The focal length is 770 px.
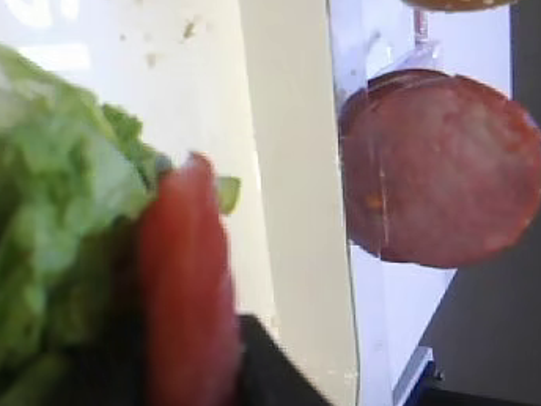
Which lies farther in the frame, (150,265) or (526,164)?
(526,164)

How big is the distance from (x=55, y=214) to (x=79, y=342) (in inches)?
0.70

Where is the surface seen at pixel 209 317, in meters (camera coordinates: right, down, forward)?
(-0.007, 0.014, 0.094)

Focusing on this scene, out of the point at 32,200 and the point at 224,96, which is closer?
the point at 32,200

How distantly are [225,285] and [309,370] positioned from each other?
176 mm

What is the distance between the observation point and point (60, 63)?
0.514 ft

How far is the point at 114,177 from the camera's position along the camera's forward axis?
100 millimetres

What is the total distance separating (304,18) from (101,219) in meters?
0.143

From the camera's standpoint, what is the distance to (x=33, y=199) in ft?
0.292

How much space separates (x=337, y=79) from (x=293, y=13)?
0.079 ft

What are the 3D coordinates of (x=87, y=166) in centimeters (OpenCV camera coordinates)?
(-2.3, -0.5, 9.6)

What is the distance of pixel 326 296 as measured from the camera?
25.5 centimetres

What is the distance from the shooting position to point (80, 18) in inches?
6.36

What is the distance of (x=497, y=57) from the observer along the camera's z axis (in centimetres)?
59.9

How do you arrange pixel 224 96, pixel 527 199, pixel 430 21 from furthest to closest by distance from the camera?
pixel 430 21, pixel 527 199, pixel 224 96

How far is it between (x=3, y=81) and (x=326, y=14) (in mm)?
141

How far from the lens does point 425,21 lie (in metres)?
0.412

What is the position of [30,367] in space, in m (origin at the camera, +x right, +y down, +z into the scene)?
(-0.030, 0.021, 0.094)

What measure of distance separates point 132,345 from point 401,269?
31.6cm

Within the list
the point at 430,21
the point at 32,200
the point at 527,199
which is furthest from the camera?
the point at 430,21

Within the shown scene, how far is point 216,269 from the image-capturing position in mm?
96

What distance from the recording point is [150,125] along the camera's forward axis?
188 millimetres

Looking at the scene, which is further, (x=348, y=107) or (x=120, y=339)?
(x=348, y=107)
